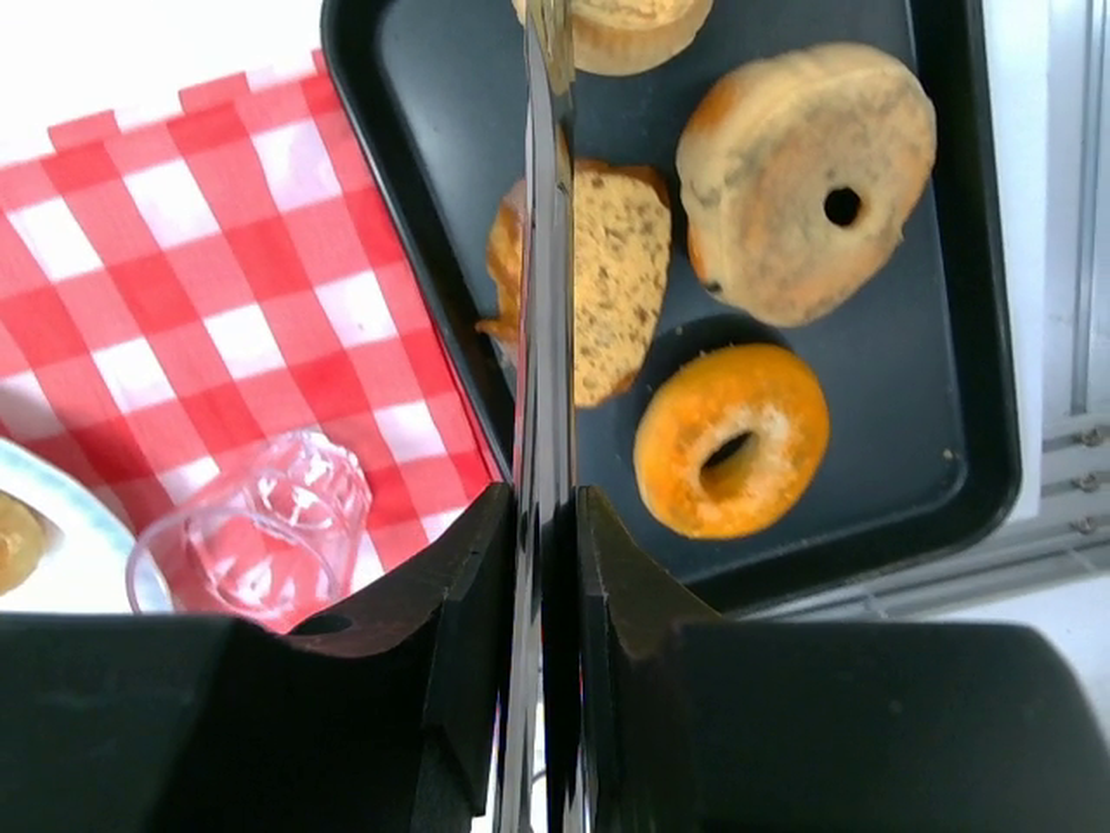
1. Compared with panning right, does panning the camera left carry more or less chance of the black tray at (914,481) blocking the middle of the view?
less
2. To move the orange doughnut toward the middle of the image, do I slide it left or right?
left
